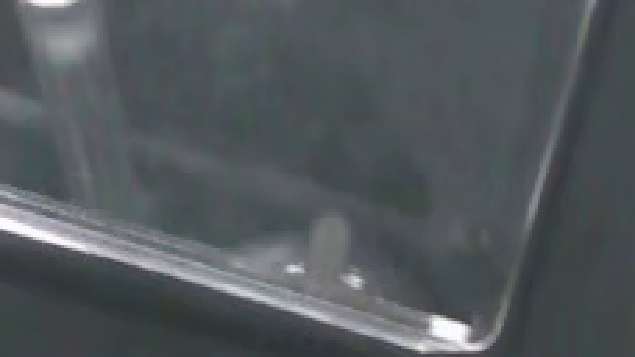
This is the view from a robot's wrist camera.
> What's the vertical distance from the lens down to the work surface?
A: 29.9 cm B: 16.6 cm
A: 29.9 cm
